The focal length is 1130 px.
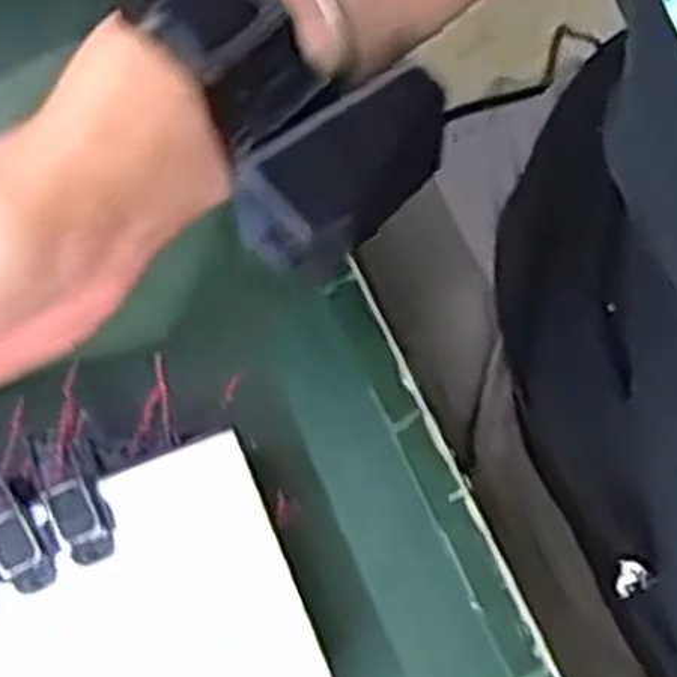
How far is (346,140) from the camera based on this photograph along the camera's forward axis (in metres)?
0.309

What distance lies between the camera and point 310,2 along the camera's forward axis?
315mm

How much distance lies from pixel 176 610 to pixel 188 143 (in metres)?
0.122

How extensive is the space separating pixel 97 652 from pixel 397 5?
201 mm

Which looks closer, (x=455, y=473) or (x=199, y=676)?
(x=199, y=676)

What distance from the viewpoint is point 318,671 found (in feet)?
0.958

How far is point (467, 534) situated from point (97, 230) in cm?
14.0

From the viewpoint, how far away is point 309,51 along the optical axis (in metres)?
0.321

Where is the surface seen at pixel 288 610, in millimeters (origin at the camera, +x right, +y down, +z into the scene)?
(-14, 73, 300)

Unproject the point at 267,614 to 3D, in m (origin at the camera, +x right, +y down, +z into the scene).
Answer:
(-0.019, 0.074, 0.299)

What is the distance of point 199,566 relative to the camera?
30.2cm

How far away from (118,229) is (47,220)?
0.073 feet

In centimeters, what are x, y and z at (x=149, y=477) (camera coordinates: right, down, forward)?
(-5.1, 3.8, 30.7)

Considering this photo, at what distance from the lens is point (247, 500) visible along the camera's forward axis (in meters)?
0.309

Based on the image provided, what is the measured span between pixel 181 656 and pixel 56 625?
3.4 centimetres

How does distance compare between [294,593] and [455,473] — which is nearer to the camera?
[294,593]

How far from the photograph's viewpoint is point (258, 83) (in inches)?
12.15

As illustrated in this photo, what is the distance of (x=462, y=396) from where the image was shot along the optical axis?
0.506m

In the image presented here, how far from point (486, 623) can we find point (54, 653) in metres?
0.124

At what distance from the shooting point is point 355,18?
329mm
